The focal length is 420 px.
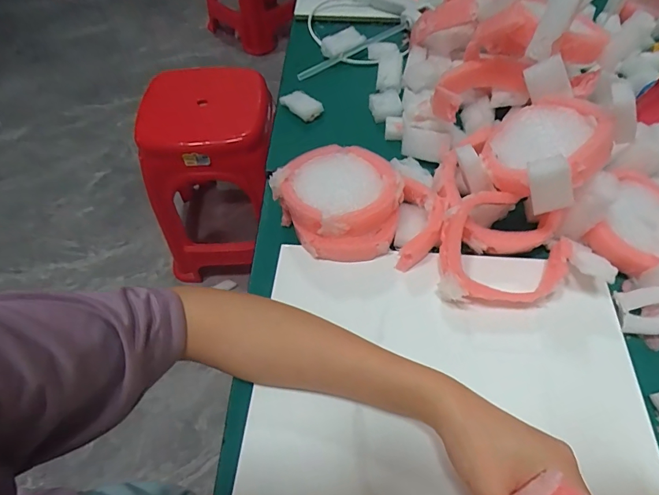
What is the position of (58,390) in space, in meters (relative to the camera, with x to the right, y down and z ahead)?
(-0.151, 0.080, 0.244)

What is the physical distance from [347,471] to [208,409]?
846 mm

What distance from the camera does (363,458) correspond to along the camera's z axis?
294 mm

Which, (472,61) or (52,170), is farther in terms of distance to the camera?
(52,170)

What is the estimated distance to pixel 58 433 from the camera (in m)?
0.275

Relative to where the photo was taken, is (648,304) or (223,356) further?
(648,304)

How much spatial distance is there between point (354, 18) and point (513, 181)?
0.423m

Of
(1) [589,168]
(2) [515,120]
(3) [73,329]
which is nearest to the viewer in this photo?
(3) [73,329]

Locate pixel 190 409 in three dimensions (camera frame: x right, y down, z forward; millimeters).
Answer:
(-335, 393, 1042)

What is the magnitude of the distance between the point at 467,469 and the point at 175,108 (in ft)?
3.312

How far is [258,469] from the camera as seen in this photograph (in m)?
0.299

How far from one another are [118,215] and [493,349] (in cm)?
134.3

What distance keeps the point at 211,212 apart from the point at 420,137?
1097mm

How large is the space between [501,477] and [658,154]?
33.8 cm

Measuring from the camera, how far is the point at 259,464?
301 mm

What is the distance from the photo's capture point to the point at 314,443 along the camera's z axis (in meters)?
0.305

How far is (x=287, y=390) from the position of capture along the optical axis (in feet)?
1.060

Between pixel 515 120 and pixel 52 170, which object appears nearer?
pixel 515 120

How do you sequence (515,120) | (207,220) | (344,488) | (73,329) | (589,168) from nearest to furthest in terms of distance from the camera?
(73,329), (344,488), (589,168), (515,120), (207,220)

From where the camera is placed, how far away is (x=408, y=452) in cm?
29.0

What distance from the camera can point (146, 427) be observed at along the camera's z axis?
1018 millimetres

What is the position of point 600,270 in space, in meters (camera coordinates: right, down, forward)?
(0.222, 0.019, 0.328)

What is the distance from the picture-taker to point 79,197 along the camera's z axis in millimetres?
1444
